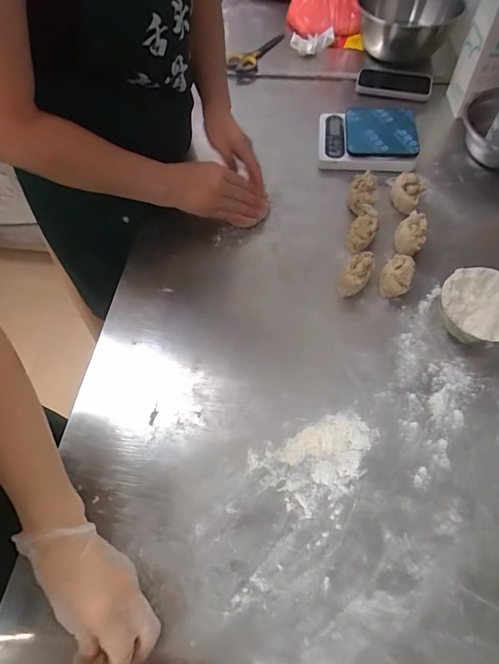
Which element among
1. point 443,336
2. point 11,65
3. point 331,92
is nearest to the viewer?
point 11,65

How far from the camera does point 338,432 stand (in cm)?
47.2

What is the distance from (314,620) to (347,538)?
8.3cm

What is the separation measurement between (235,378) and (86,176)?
0.321 metres

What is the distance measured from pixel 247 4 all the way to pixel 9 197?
41.32 inches

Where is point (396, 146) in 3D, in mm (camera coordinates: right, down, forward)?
(262, -331, 687)

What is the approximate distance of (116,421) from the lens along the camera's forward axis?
0.495 m

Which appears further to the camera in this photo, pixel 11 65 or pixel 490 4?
pixel 490 4

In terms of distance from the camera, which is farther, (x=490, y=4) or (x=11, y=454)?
(x=490, y=4)

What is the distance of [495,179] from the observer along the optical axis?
69.2 cm

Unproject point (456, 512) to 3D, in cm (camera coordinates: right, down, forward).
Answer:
(22.9, 20.0, 42.8)

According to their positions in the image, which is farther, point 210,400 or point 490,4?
point 490,4

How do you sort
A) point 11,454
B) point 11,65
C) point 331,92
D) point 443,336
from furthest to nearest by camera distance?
point 331,92
point 443,336
point 11,65
point 11,454

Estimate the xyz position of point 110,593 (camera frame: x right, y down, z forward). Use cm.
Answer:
(-12.3, 23.0, 33.9)

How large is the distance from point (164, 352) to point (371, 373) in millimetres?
280

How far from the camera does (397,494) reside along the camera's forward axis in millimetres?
438

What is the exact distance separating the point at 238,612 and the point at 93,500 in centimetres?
19.9

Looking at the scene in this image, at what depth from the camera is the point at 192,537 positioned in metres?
0.423

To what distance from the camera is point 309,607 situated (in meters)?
0.392

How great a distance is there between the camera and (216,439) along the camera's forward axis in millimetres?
475

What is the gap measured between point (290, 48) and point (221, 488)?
38.03 inches

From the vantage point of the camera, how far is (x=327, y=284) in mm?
577

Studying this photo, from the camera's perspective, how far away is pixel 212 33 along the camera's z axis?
1.728ft
